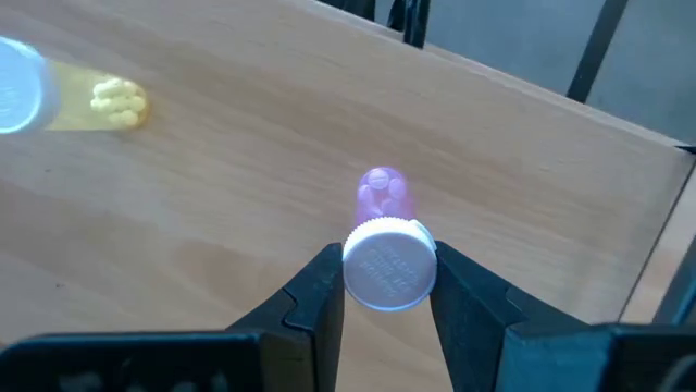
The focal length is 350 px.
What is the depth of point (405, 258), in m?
0.090
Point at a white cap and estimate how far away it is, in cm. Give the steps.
Position in the image: (389, 259)
Endpoints: (344, 264), (436, 264)
Span in the image = 436 - 344 = 92 px
Actual span ≈ 2.4 cm
Depth = focal length * actual span / span in the image = 350 * 2.4 / 92 = 9.1 cm
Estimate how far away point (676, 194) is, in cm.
18.1
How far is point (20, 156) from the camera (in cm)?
16.1
